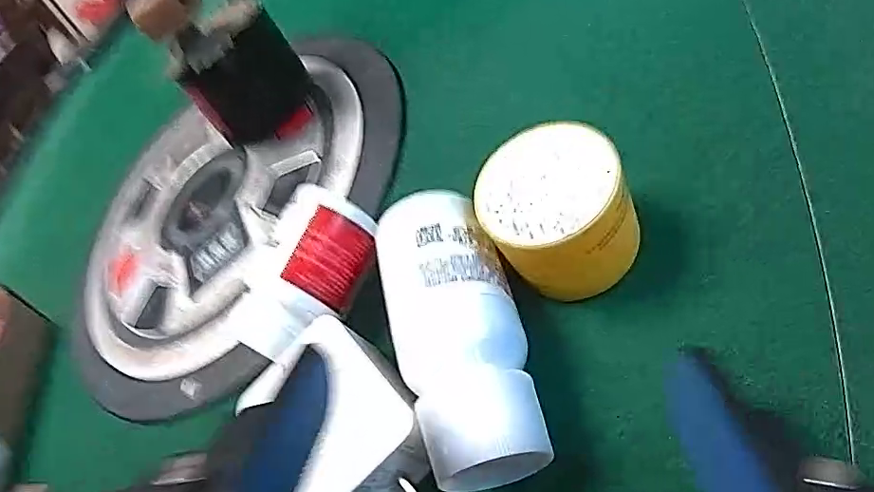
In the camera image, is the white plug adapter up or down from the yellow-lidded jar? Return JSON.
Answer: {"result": "down"}
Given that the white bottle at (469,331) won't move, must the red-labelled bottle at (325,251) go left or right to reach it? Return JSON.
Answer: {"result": "right"}
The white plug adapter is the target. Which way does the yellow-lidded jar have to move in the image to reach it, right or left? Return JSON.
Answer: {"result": "left"}
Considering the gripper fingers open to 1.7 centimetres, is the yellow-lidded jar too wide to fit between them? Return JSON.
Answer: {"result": true}
